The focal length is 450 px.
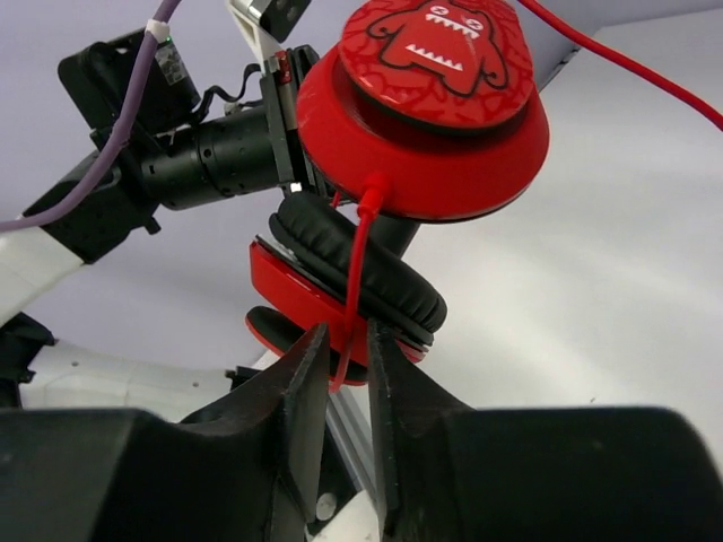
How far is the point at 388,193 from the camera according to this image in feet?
0.43

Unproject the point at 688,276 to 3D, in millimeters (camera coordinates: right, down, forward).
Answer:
(283, 2, 384)

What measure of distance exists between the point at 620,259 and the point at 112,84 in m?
0.46

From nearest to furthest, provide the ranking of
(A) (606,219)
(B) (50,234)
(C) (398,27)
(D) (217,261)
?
(C) (398,27) → (B) (50,234) → (A) (606,219) → (D) (217,261)

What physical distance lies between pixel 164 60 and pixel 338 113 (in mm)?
201

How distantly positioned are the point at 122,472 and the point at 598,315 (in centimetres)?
45.8

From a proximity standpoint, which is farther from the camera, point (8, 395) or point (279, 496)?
point (8, 395)

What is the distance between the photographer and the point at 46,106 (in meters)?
0.56

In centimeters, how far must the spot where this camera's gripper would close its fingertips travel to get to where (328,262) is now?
2.5

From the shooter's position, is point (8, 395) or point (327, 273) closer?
point (327, 273)

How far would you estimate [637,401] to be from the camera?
35.2 centimetres

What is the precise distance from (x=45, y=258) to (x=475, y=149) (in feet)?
1.13

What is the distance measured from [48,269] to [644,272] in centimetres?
51.4

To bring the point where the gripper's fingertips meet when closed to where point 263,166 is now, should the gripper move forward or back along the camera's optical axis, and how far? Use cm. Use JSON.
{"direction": "forward", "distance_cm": 14.6}

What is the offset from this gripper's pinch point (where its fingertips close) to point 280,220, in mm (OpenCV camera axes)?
(-26, -39, 19)

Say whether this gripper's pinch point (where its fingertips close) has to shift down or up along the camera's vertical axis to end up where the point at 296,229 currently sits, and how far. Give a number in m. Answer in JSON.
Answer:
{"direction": "up", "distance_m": 0.035}

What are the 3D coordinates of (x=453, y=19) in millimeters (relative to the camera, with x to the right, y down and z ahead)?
(26, -74, 128)

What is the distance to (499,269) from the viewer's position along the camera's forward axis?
1.795 feet

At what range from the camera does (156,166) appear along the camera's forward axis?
11.97 inches

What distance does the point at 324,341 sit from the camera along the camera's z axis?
0.413ft

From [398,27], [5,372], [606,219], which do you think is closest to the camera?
[398,27]

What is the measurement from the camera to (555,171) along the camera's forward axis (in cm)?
59.0

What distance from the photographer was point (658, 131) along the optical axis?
51.0cm

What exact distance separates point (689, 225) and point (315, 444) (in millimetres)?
449

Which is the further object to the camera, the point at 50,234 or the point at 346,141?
the point at 50,234

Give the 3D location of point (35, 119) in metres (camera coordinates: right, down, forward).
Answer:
(-0.415, -0.196, 0.558)

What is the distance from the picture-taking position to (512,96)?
0.12m
